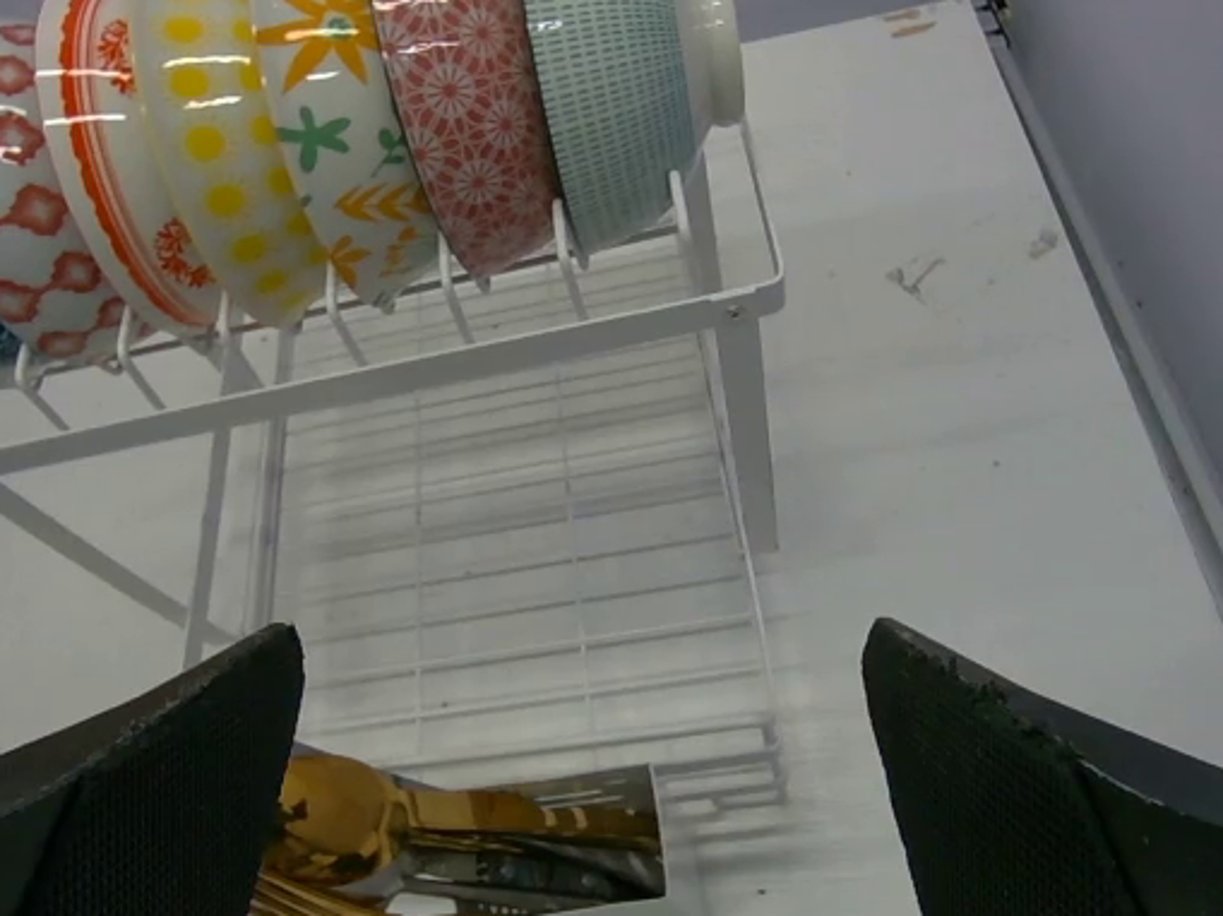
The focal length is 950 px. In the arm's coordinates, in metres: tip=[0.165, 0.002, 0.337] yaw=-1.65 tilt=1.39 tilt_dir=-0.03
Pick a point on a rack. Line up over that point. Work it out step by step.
Rack: pixel (505, 513)
Going straight down, the gripper lands at: (749, 898)
Offset right in the picture ≈ -0.125 m
Offset up in the picture ≈ 0.213 m
Picture right, in the arm's axes = (cos(yaw), sin(yaw)) = (cos(-1.65), sin(-1.65)) = (-0.079, -0.997)
Picture up, in the arm's axes = (-sin(yaw), cos(yaw)) = (0.997, -0.079)
Move = offset right · picture right + offset up · picture up = -0.125 · (-0.079, -0.997) + 0.213 · (0.997, -0.079) = (0.222, 0.108) m
Target = tip + move = (0.165, 0.002) + (0.222, 0.108) = (0.387, 0.110) m
Length of the move = √(0.222² + 0.108²) = 0.247 m
Lined up before the move (within 0.02 m)? 0.247 ≥ 0.02, so no
